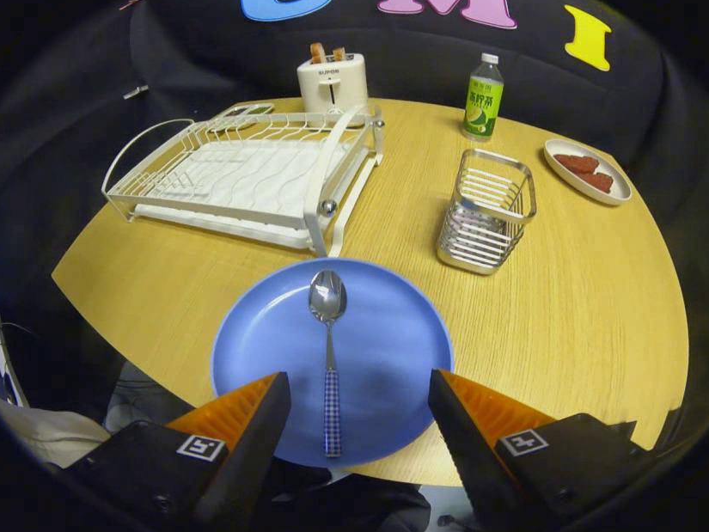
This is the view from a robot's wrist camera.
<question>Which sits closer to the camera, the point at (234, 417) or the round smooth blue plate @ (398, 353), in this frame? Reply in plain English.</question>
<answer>From the camera's viewpoint, the closer of the point at (234, 417) and the round smooth blue plate @ (398, 353) is the point at (234, 417).</answer>
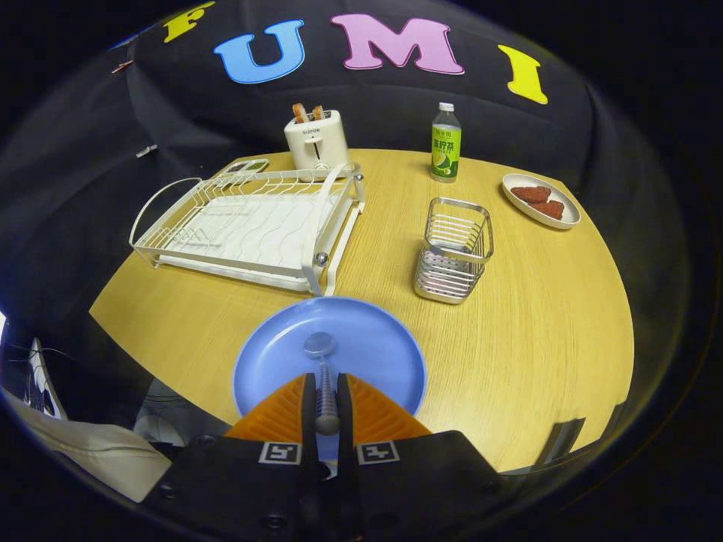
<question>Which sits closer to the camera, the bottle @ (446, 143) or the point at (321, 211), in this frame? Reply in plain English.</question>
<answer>From the camera's viewpoint, the closer of the bottle @ (446, 143) and the point at (321, 211) is the point at (321, 211).</answer>
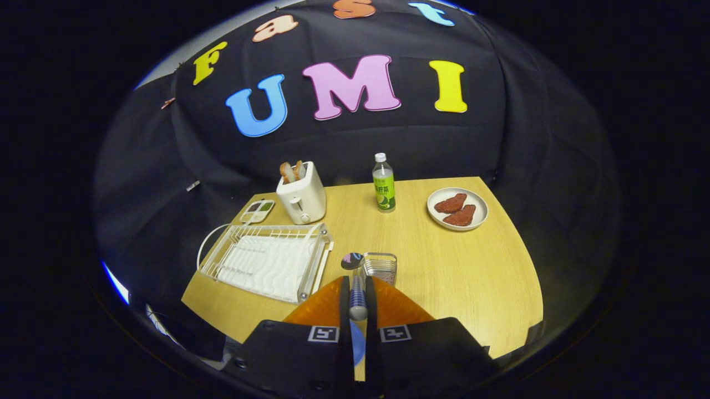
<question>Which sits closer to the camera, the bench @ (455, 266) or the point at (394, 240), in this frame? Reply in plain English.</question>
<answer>From the camera's viewpoint, the closer of the bench @ (455, 266) and the point at (394, 240) is the bench @ (455, 266).</answer>
